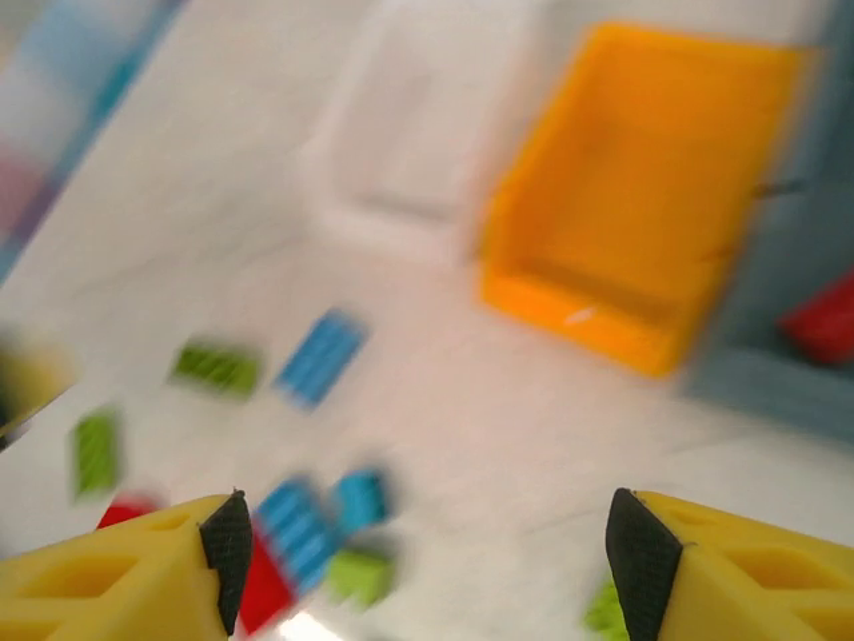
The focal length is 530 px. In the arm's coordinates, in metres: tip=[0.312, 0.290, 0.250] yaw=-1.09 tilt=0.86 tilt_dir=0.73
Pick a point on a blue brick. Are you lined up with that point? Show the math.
Blue brick: pixel (334, 341)
Spot straight below the gripper: (541, 522)
Error right in the picture ≈ -0.130 m
Error up in the picture ≈ 0.120 m
Picture right, in the arm's axes = (cos(yaw), sin(yaw)) = (cos(-1.09), sin(-1.09)) = (0.462, -0.887)
Picture up, in the arm's axes = (-sin(yaw), cos(yaw)) = (0.887, 0.462)
Move = error right * picture right + error up * picture up = -0.130 * (0.462, -0.887) + 0.120 * (0.887, 0.462) = (0.046, 0.171) m
Goal = tip + move = (0.312, 0.290) + (0.046, 0.171) = (0.358, 0.461) m
Distance to move = sqrt(0.046^2 + 0.171^2) = 0.177 m
Lined up (within 0.02 m)? 0.177 >= 0.02, so no
